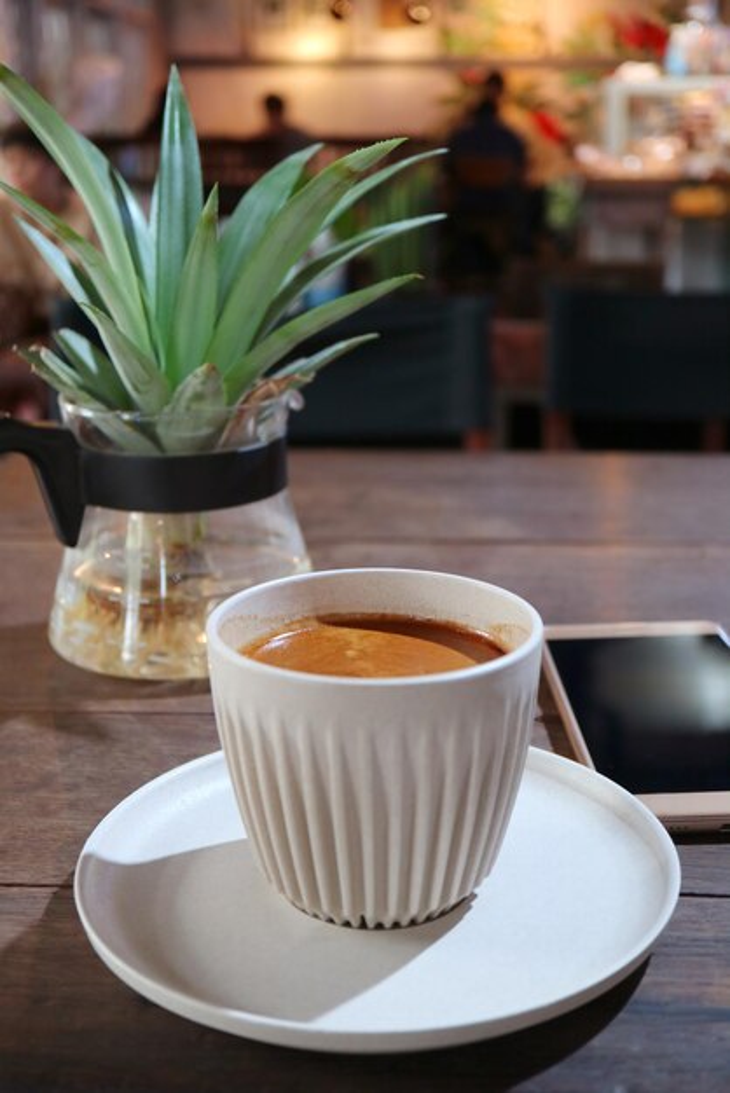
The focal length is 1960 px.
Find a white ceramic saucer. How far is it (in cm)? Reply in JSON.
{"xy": [374, 980], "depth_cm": 49.3}
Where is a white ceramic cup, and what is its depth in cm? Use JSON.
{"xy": [376, 748], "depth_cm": 49.1}
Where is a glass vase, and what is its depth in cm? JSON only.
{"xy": [168, 552], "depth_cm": 72.1}
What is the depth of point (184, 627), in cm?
72.0
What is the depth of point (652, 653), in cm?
73.8
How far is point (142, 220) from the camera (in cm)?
74.9
